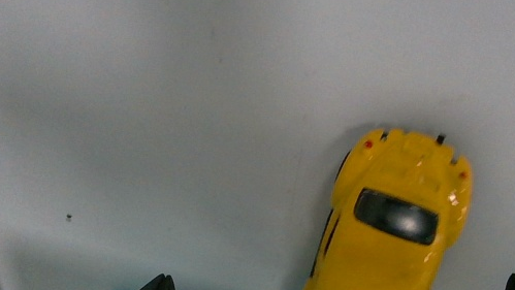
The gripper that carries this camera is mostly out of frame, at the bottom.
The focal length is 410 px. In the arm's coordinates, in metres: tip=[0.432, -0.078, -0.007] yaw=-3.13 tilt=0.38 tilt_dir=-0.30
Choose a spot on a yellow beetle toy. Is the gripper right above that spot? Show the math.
Yellow beetle toy: at (385, 258)
Where the gripper would land: (358, 227)
Offset right in the picture: about 0.010 m
Offset up in the picture: about -0.007 m
Picture right, in the arm's axes = (cos(yaw), sin(yaw)) = (cos(-3.13), sin(-3.13)) = (-1.000, -0.012)
Picture up, in the arm's axes = (-sin(yaw), cos(yaw)) = (0.012, -1.000)
Move = offset right * picture right + offset up * picture up = 0.010 * (-1.000, -0.012) + (-0.007) * (0.012, -1.000) = (-0.010, 0.007) m
Goal = tip + move = (0.432, -0.078) + (-0.010, 0.007) = (0.422, -0.071) m
Length of the move = sqrt((-0.010)^2 + 0.007^2) = 0.012 m
Lined up (within 0.02 m)? 0.012 < 0.02, so yes
